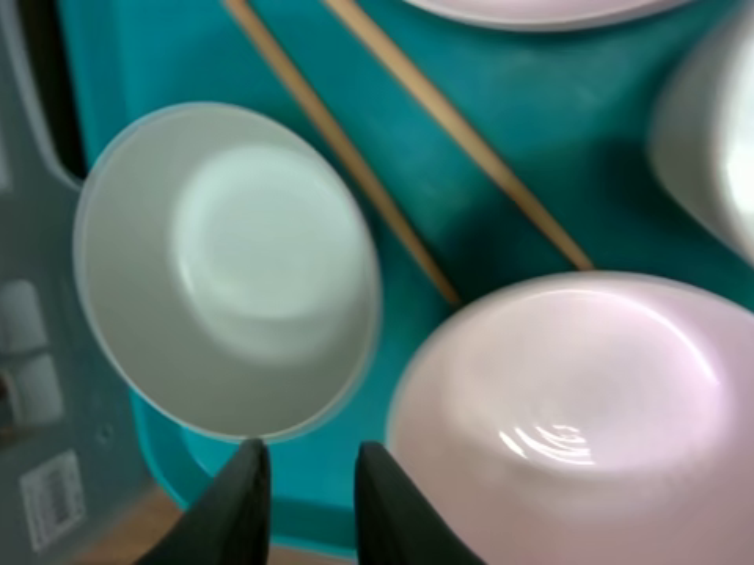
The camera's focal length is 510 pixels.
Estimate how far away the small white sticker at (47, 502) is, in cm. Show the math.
Real size ≈ 2.4 cm
Opposite edges: (26, 507), (83, 495)
Apparent size = √((83 - 26)² + (507 - 495)²) = 58 px
Distance = focal length × real size / apparent size = 510 × 2.4 / 58 = 21.1 cm
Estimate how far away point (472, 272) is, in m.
0.192
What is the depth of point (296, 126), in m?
0.202
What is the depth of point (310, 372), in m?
0.202
